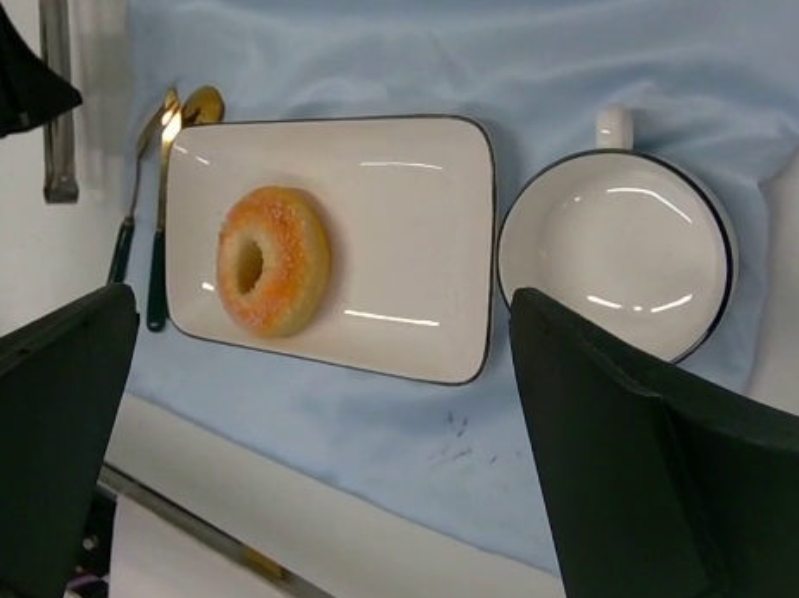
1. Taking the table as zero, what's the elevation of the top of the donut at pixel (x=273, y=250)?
About 0.047 m.
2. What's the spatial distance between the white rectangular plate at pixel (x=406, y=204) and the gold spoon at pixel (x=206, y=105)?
About 0.192 m.
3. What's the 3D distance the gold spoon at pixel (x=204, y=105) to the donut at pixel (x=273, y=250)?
About 0.146 m.
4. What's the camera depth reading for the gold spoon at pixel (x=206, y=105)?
About 0.511 m.
